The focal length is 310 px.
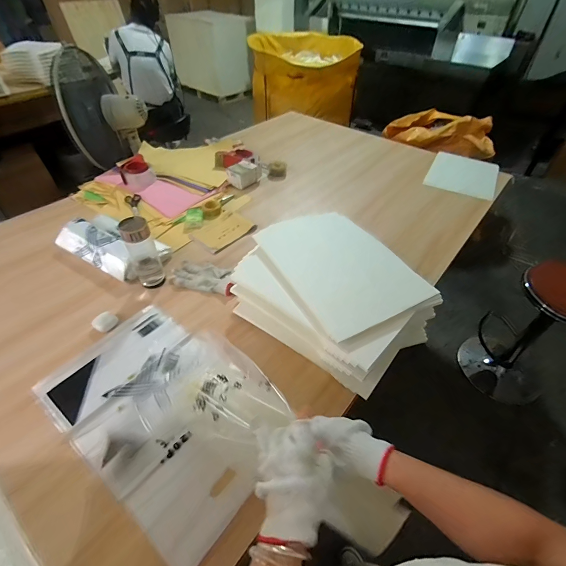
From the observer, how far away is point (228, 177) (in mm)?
1190

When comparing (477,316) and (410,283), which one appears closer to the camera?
(410,283)

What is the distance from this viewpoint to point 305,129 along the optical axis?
5.412ft

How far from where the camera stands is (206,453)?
0.55m

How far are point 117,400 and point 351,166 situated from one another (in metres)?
1.32

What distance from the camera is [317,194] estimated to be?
1167 mm

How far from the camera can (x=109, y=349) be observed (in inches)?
28.02

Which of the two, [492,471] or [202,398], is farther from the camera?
[492,471]

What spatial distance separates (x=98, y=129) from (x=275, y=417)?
1406 mm

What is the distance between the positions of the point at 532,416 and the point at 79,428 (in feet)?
5.54

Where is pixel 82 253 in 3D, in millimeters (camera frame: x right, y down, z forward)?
(-563, -83, 881)

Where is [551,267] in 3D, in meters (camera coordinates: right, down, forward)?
(1.015, -0.060, 1.184)

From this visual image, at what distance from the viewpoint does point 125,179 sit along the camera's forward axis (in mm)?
1112

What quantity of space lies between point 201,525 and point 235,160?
1.16m

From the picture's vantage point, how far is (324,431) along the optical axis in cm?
45.5

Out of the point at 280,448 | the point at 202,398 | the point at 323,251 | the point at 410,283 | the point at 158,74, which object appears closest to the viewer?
the point at 280,448

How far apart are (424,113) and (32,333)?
8.778 ft

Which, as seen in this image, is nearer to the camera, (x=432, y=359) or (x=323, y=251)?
(x=323, y=251)

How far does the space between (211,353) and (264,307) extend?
6.26 inches

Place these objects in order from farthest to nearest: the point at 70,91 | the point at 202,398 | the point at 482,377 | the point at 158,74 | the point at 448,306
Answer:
the point at 158,74 > the point at 448,306 > the point at 482,377 > the point at 70,91 > the point at 202,398

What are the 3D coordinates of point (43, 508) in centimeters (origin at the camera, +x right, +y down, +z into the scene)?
(-36.5, 34.4, 47.7)

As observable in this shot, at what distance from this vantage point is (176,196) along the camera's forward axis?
44.21 inches

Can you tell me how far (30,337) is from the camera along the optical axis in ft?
2.38
